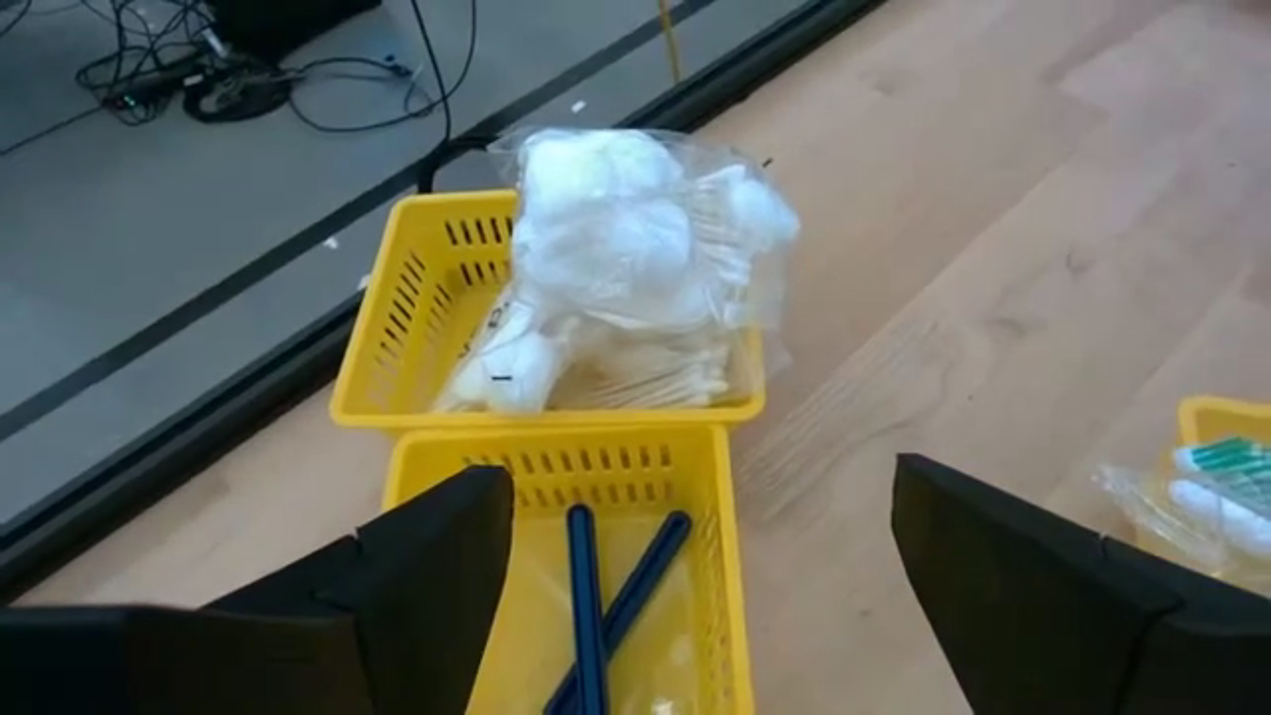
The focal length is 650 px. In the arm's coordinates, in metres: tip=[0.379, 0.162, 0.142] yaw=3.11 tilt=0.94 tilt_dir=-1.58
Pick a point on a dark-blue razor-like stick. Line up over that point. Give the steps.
Dark-blue razor-like stick: at (628, 604)
Where the gripper would land: (688, 640)
Offset right in the image ≈ -0.021 m
Offset up in the image ≈ 0.011 m
Image right, in the arm's axes = (cos(yaw), sin(yaw)) = (cos(3.11), sin(3.11)) = (-1.000, 0.032)
Image up, in the arm's axes = (-sin(yaw), cos(yaw)) = (-0.032, -1.000)
Move = offset right × image right + offset up × image up = -0.021 × (-1.000, 0.032) + 0.011 × (-0.032, -1.000) = (0.021, -0.012) m
Goal = tip + move = (0.379, 0.162) + (0.021, -0.012) = (0.400, 0.150) m
Distance to move = √(0.021² + (-0.012)²) = 0.024 m
Lined up to begin with (within 0.02 m)? 0.024 ≥ 0.02, so no
